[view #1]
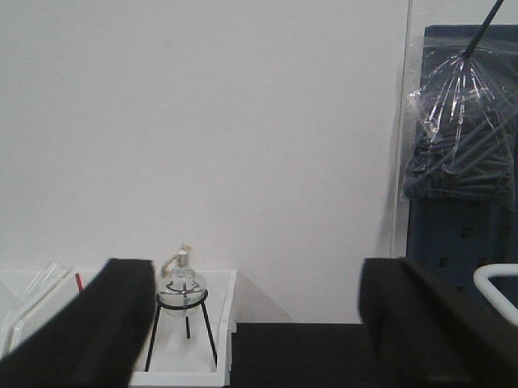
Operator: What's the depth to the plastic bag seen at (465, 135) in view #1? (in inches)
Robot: 25.5
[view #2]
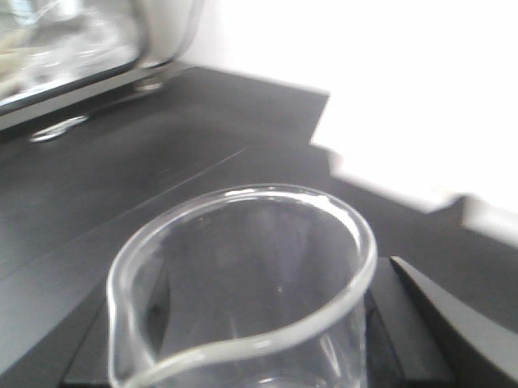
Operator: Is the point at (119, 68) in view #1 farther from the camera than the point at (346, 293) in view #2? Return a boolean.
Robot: True
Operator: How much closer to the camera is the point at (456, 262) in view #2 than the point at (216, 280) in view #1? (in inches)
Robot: 15.9
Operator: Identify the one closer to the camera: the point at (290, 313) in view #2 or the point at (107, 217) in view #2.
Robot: point at (290, 313) in view #2
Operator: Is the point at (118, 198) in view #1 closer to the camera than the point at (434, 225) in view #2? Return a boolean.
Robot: False
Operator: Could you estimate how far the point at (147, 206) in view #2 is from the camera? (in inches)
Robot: 19.9
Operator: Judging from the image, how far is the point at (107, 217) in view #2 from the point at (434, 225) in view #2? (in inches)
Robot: 14.5
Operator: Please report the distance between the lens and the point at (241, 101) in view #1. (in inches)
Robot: 27.8
